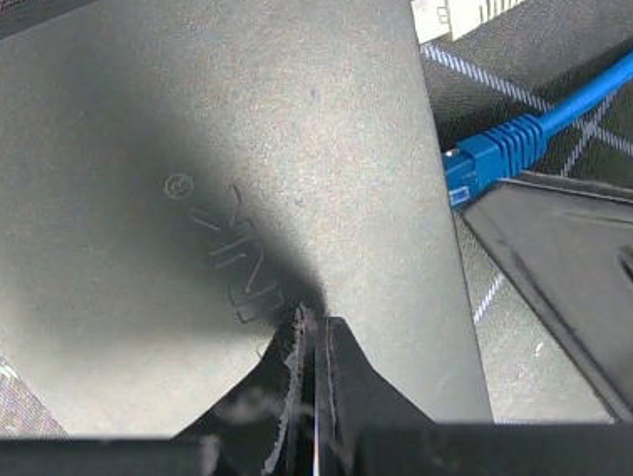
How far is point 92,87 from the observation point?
0.112 metres

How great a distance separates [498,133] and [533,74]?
0.86 inches

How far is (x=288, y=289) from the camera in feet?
0.474

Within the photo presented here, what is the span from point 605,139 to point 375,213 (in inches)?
3.60

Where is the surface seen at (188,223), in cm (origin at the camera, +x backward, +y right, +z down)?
(-12.9, -2.5, -0.3)

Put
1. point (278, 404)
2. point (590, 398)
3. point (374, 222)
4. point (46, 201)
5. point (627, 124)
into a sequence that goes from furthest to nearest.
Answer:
point (590, 398), point (627, 124), point (374, 222), point (46, 201), point (278, 404)

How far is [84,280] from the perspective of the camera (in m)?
0.127

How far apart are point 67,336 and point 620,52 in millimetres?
159

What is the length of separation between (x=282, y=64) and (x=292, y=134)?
1.4 cm

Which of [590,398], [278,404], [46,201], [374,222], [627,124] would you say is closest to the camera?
[278,404]

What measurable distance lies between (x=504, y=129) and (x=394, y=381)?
0.070 m

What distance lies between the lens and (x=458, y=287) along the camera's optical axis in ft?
0.534

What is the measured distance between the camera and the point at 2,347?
0.417ft

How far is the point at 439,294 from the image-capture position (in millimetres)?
162

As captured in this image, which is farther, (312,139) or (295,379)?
(312,139)

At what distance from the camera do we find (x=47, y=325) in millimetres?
128

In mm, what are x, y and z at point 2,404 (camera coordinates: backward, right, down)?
(-164, -78, 42)

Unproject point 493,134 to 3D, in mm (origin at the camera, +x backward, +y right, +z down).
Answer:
(-165, 45, -26)

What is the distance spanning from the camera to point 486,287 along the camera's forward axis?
20.5 centimetres

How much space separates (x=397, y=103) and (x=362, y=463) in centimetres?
10.6

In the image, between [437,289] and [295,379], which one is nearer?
[295,379]

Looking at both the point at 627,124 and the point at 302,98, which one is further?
the point at 627,124

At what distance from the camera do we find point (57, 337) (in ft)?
0.428
